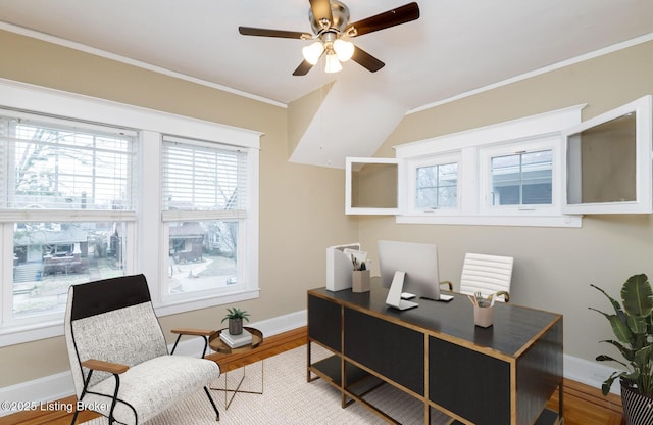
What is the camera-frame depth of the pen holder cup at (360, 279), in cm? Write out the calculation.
Opposite edges: (360, 270), (360, 293)
Actual span across the view ≈ 18.0 cm
Span in pixels = 293 - 270 = 23 px
Focal length ≈ 300 px
Depth = focal length · actual span / span in pixels = 300 · 18.0 / 23 = 234.8 cm
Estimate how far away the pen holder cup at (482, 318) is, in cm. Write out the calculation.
Opposite edges: (484, 306), (484, 328)
Actual span across the view ≈ 12.0 cm
Span in pixels = 328 - 306 = 22 px
Depth = focal length · actual span / span in pixels = 300 · 12.0 / 22 = 163.6 cm
